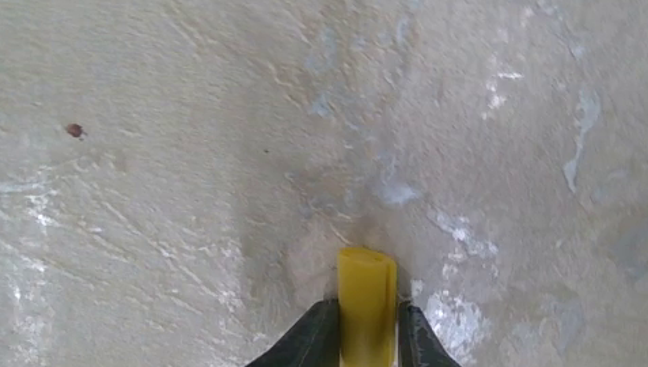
[INFO] the spot at pixel (x=533, y=250) camera distance: 0.15 meters.
[INFO] measured depth of the spot at pixel (x=136, y=350): 0.15 meters.
[INFO] the spot at pixel (x=480, y=292) depth value: 0.15 meters.
[INFO] camera depth of the spot at pixel (x=457, y=311): 0.15 meters.
